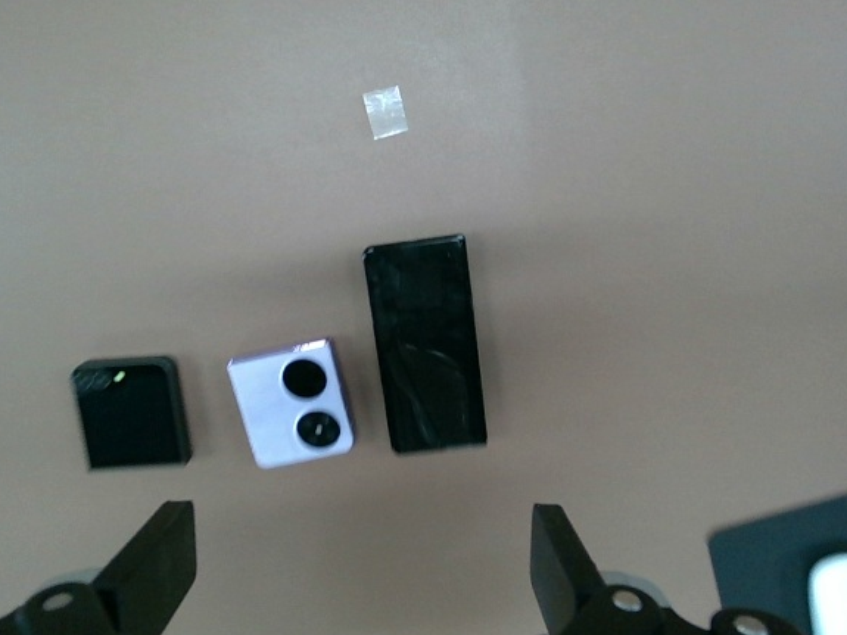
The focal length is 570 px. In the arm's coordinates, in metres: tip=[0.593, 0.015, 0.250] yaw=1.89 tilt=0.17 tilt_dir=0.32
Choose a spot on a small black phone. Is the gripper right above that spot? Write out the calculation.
Small black phone: pixel (417, 279)
Where the gripper would land: (385, 303)
Offset right in the picture ≈ 0.022 m
Offset up in the picture ≈ 0.017 m
Picture right, in the arm's axes = (cos(yaw), sin(yaw)) = (cos(1.89), sin(1.89)) = (-0.314, 0.949)
Picture up, in the arm's axes = (-sin(yaw), cos(yaw)) = (-0.949, -0.314)
Move = offset right × picture right + offset up × picture up = 0.022 × (-0.314, 0.949) + 0.017 × (-0.949, -0.314) = (-0.023, 0.016) m
Goal = tip + move = (0.593, 0.015) + (-0.023, 0.016) = (0.570, 0.031) m
Distance to move = √((-0.023)² + 0.016²) = 0.028 m
Lined up (within 0.02 m)? 0.028 ≥ 0.02, so no
